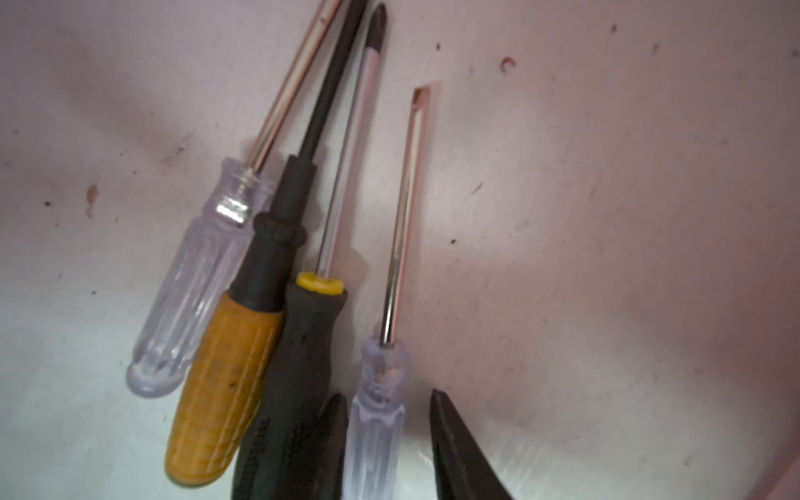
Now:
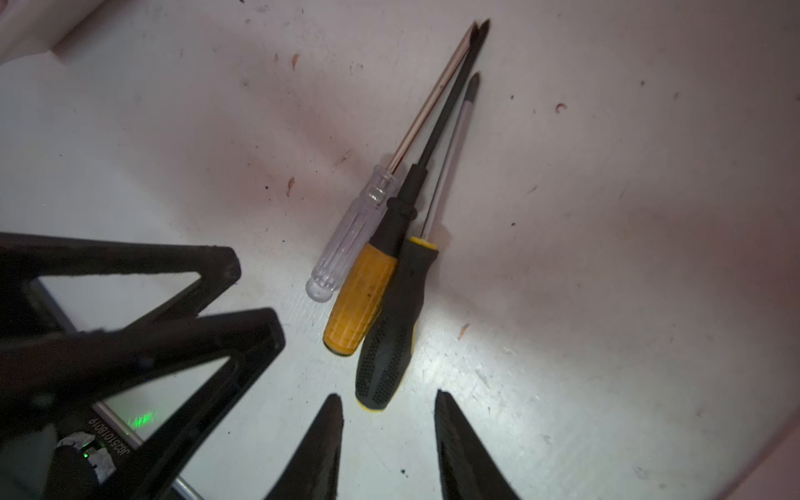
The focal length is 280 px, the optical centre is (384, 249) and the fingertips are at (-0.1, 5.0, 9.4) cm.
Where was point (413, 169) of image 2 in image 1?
[291, 165]
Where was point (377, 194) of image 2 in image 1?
[233, 209]
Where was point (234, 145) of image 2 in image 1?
out of view
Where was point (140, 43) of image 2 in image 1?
out of view
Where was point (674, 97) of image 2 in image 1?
[653, 50]
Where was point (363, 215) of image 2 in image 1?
[211, 246]
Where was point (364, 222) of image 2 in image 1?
[217, 258]
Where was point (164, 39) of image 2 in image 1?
out of view
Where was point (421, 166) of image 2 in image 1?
[305, 159]
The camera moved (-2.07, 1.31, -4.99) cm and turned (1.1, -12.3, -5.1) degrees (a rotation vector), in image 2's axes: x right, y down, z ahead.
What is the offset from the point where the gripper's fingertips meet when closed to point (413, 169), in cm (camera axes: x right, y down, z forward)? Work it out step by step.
In image 1: (291, 165)
Lens distortion: small
Corrected for the turn = (291, 165) rotated by (-1.1, 12.3, 5.1) degrees = (362, 169)
Shift in x = 362 - 413 = -51 px
Pixels from centre = 362 - 384 = -22 px
Depth = (focal length * move right - pixels from centre * move ahead) / shift = (280 * (-2.07) - (-22) * (-4.99)) / (-51) = (-579.6 - 109.78) / (-51) = -689.38 / (-51) = 13.5 cm
Right of the camera: about 1.4 cm
Down from the camera: about -3.6 cm
From the fingertips = (right, down, depth) - fingertips = (1.4, -3.6, 13.5) - (-0.1, 5.0, 9.4) = (1.5, -8.6, 4.1) cm
Would closing now pinch that exact spot? no
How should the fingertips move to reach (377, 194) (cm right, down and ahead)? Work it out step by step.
In image 1: (233, 209)
Lens distortion: small
Corrected for the turn = (233, 209) rotated by (-1.1, 12.3, 5.1) degrees = (307, 208)
Shift in x = 307 - 377 = -70 px
Pixels from centre = 307 - 384 = -77 px
Depth = (focal length * move right - pixels from centre * move ahead) / shift = (280 * (-2.07) - (-77) * (-4.99)) / (-70) = (-579.6 - 384.23) / (-70) = -963.83 / (-70) = 13.8 cm
Right of the camera: about -0.3 cm
Down from the camera: about -2.5 cm
From the fingertips = (right, down, depth) - fingertips = (-0.3, -2.5, 13.8) - (-0.1, 5.0, 9.4) = (-0.2, -7.5, 4.4) cm
Would closing now pinch that exact spot? no
